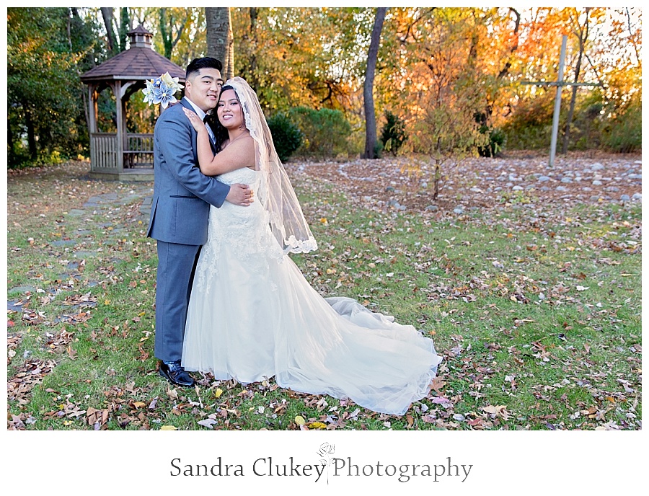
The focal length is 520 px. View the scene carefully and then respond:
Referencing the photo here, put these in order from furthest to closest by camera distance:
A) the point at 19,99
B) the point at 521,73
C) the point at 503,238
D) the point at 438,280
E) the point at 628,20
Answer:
1. the point at 628,20
2. the point at 19,99
3. the point at 521,73
4. the point at 503,238
5. the point at 438,280

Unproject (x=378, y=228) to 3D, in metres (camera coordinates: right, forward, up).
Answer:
(0.92, 8.75, 0.34)

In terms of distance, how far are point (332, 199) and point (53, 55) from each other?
385 inches

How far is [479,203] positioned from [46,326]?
26.5 feet

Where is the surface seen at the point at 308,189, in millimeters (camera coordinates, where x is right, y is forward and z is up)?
(-378, 12055, 1351)

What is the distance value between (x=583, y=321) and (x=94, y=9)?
85.6 feet

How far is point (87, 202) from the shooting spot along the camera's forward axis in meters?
11.2

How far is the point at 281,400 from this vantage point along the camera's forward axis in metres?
3.65

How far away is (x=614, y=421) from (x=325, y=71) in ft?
72.7

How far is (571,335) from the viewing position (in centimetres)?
467

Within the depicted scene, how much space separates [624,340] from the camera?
15.0 ft

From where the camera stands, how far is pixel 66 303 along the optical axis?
535cm

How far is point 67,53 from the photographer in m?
18.4

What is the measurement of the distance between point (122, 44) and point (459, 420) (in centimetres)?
2512

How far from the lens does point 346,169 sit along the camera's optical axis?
1557 cm

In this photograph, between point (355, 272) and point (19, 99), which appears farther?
point (19, 99)

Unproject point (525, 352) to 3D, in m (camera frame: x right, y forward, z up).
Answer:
(1.70, 4.38, -0.89)

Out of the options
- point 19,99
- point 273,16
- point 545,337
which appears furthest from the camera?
point 273,16

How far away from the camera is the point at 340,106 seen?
84.2 ft

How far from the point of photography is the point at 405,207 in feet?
33.9

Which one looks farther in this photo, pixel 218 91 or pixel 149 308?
pixel 149 308

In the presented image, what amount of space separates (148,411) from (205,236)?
1.28 meters

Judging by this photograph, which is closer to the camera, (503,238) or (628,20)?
(503,238)
